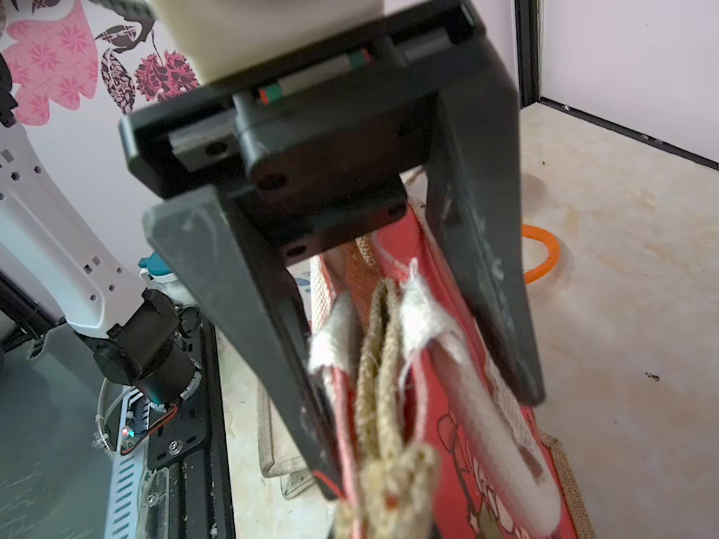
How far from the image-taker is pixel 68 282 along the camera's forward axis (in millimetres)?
388

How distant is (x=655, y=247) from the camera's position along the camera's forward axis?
0.476 m

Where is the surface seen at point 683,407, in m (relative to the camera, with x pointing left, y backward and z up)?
(-0.285, -0.343, -0.113)

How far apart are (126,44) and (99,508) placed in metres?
0.573

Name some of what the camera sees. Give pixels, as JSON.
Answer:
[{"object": "white rope handle", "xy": [485, 449]}]

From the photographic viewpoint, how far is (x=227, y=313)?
0.100 metres

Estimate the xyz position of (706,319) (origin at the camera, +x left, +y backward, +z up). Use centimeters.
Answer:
(-35.0, -39.2, -4.7)

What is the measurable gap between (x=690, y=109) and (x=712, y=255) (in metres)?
0.248

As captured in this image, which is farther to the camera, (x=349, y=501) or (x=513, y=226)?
(x=513, y=226)

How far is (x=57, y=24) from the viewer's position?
1.936ft

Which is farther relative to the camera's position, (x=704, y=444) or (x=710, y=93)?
(x=710, y=93)

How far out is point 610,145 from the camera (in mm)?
646

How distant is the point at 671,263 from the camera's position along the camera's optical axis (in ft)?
1.482

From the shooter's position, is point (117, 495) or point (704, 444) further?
point (117, 495)

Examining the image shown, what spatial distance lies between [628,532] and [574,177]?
1.542 ft

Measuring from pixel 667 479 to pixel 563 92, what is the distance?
684 mm

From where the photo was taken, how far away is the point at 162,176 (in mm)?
118

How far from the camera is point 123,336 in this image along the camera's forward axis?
43.2 centimetres
